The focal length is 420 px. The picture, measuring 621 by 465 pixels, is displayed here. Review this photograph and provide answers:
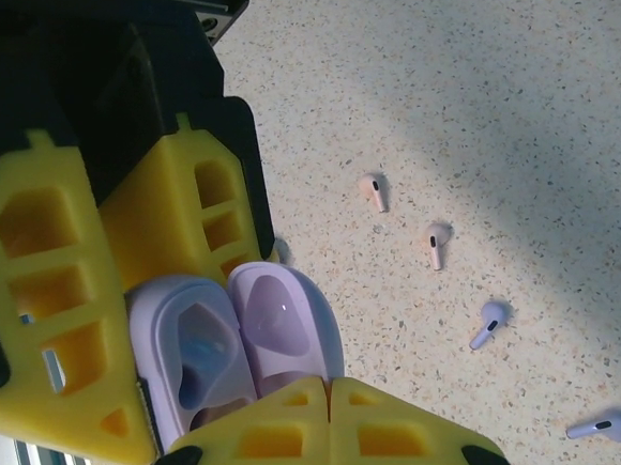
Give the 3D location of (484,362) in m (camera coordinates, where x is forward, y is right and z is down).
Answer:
(0.261, 0.111, 0.083)

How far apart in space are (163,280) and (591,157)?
0.31 m

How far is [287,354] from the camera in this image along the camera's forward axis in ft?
0.29

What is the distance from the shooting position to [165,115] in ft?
0.28

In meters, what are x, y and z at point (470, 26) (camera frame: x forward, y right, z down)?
(0.353, 0.136, -0.175)

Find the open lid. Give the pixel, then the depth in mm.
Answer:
[285,316], 89 mm

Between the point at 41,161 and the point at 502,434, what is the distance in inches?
10.73

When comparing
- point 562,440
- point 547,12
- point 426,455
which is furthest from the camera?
point 547,12

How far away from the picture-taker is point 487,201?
0.30 metres

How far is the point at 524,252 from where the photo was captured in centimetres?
27.7

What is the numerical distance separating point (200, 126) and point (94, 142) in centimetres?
2.8

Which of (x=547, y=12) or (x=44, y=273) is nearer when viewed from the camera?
(x=44, y=273)

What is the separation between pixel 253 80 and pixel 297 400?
372 mm

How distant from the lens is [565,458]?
231 millimetres

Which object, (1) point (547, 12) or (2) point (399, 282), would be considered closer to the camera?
(2) point (399, 282)

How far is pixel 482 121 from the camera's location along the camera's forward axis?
1.048ft

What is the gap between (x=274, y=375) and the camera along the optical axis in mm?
91

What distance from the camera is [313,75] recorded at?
0.38 m
